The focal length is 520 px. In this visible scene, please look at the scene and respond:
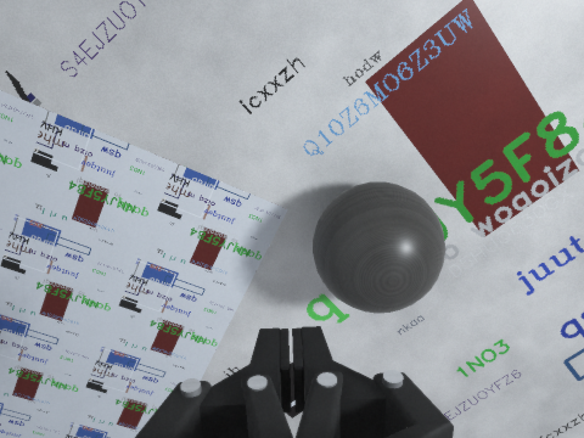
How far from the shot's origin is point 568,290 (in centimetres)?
32.4

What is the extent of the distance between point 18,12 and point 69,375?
214mm

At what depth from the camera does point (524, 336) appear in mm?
338

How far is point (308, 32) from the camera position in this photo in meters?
0.251

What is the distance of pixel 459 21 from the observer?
252 mm

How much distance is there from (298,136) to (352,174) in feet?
0.120

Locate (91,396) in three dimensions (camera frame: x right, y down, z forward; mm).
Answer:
(-130, 115, 337)

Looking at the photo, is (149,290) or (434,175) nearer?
(434,175)

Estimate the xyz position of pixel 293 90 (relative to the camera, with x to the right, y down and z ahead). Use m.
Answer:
(0.001, -0.065, 0.262)

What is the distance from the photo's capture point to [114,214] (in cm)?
28.5

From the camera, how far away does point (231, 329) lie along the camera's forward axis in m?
0.322

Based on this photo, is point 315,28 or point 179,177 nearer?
point 315,28

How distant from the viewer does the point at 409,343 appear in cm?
33.5

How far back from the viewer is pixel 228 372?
336 millimetres

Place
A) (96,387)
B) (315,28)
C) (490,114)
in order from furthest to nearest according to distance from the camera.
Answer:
(96,387), (490,114), (315,28)

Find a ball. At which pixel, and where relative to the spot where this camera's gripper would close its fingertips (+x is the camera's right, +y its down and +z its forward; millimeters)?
(378,247), offset (39, -24, 87)

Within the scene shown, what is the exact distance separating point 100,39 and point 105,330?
17.0 centimetres

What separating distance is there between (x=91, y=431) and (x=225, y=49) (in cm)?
26.7
